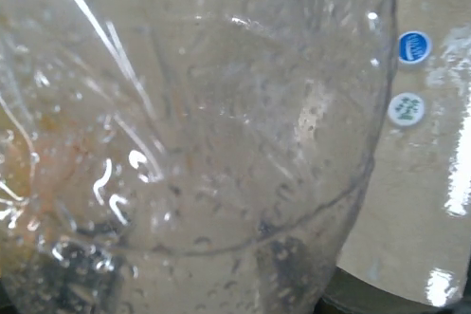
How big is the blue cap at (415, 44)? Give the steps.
Physical size ≈ 2.8 cm
Edges: (415, 31), (415, 64)
Apparent size = 64 - 31 = 33 px
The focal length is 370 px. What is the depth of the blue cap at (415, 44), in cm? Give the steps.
Distance = focal length · physical size / apparent size = 370 · 2.8 / 33 = 31.4 cm
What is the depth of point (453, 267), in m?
0.304
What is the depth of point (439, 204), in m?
0.311
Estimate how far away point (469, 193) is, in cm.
30.3
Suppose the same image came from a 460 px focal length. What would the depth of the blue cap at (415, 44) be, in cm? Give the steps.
Distance = focal length · physical size / apparent size = 460 · 2.8 / 33 = 39.0 cm
